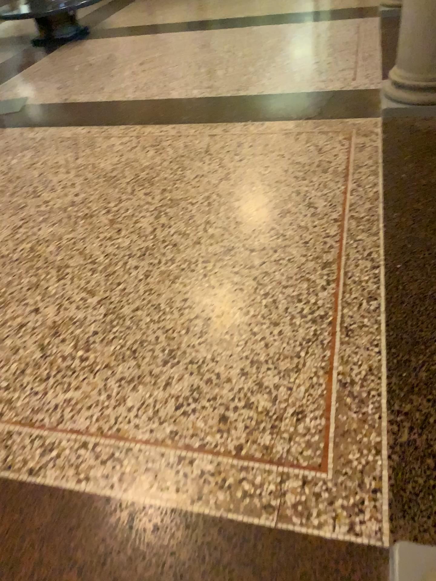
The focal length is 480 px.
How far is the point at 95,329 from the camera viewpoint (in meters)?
2.00

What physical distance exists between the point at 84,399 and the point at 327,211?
1504 mm

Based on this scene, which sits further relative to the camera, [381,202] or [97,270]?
[381,202]

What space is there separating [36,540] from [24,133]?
3.32 metres

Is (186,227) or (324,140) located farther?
(324,140)

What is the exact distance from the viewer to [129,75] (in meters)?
4.81

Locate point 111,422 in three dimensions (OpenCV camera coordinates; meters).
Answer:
(-0.36, 0.47, 1.64)

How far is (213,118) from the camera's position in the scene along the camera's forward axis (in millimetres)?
3662

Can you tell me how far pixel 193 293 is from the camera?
210 cm

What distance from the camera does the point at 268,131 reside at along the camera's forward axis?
331 centimetres

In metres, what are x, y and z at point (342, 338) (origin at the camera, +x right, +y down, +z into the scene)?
(0.47, 0.20, 1.80)

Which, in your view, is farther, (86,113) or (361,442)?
(86,113)

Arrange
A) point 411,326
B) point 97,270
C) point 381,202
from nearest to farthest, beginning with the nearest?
1. point 411,326
2. point 97,270
3. point 381,202

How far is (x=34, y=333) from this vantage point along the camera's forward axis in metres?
2.03

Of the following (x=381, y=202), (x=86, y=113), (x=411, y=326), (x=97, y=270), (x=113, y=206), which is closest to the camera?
(x=411, y=326)

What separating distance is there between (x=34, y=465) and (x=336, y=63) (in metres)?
4.00

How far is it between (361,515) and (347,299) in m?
0.87

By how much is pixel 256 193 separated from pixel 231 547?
1.87 meters

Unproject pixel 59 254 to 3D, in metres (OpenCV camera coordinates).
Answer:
(-0.81, -0.15, 2.46)

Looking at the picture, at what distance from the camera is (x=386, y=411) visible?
1546 millimetres

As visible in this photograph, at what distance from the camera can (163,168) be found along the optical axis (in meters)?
3.08

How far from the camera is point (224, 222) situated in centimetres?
250

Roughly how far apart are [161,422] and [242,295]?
67 cm
